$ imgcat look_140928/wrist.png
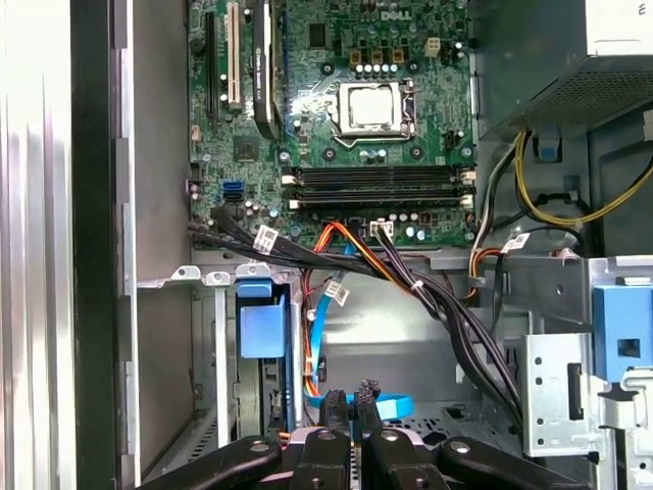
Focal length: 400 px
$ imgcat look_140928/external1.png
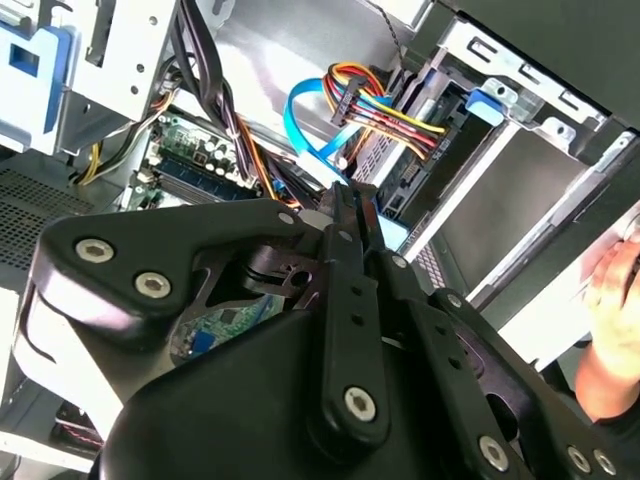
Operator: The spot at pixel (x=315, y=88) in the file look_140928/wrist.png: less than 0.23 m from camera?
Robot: No.
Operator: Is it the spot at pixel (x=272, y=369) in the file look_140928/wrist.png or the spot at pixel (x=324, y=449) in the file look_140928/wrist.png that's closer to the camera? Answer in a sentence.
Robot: The spot at pixel (x=272, y=369) in the file look_140928/wrist.png and the spot at pixel (x=324, y=449) in the file look_140928/wrist.png differ in depth, and the closer of them is the spot at pixel (x=324, y=449) in the file look_140928/wrist.png.
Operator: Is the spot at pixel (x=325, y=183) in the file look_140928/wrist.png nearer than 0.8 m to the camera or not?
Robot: Yes.
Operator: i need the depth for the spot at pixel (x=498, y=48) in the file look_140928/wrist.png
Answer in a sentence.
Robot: Looking through the camera, the spot at pixel (x=498, y=48) in the file look_140928/wrist.png is about 0.313 m away.
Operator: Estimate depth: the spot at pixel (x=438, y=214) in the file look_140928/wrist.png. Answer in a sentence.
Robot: The distance between the lens and the spot at pixel (x=438, y=214) in the file look_140928/wrist.png is 0.347 m.
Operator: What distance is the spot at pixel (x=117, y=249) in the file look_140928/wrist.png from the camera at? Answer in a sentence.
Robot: Relative to the camera, the spot at pixel (x=117, y=249) in the file look_140928/wrist.png sits at a depth of 0.191 m.
